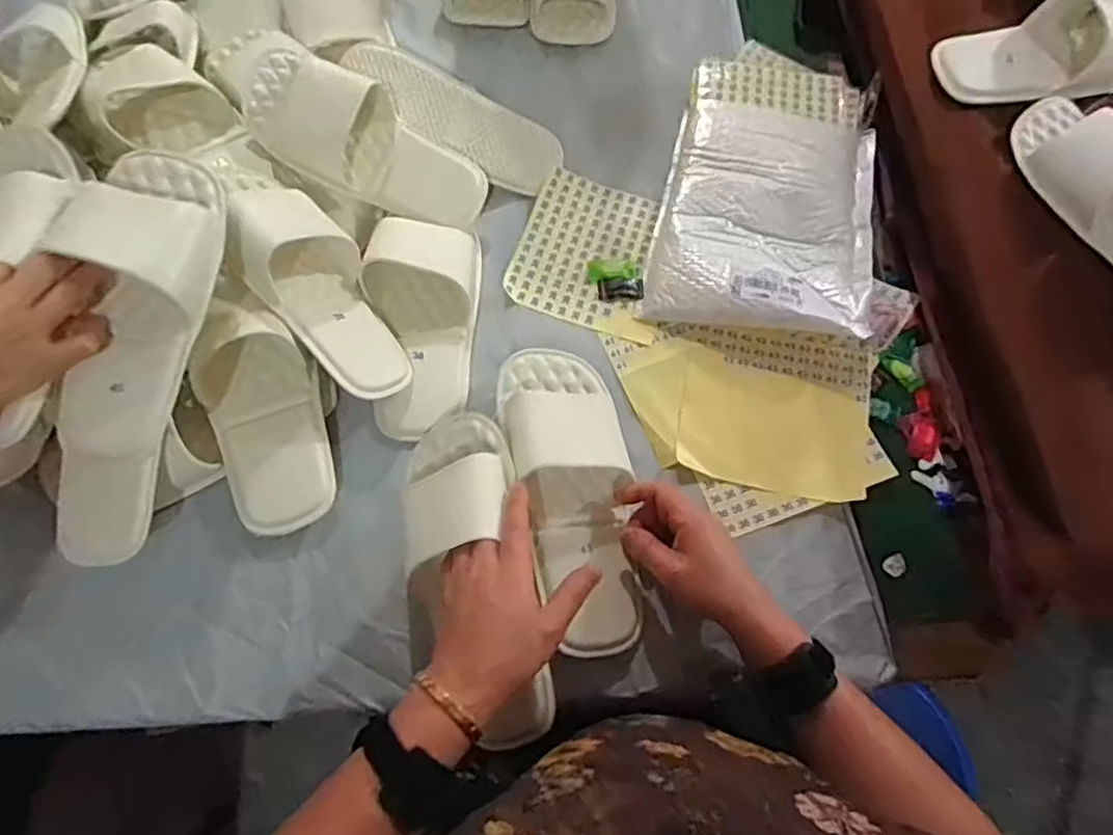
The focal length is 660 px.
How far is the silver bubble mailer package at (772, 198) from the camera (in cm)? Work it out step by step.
Edge pixels: (753, 62), (753, 327)
Physical span ~ 27.6 cm
Span in the image = 327 - 62 = 265 px
Depth = focal length * physical span / span in the image = 660 * 27.6 / 265 = 68.7 cm
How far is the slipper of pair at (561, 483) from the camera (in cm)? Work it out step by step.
Edge pixels: (539, 347), (617, 655)
Physical span ~ 26.3 cm
Span in the image = sqrt((617 - 539)**2 + (655 - 347)**2) = 318 px
Depth = focal length * physical span / span in the image = 660 * 26.3 / 318 = 54.6 cm
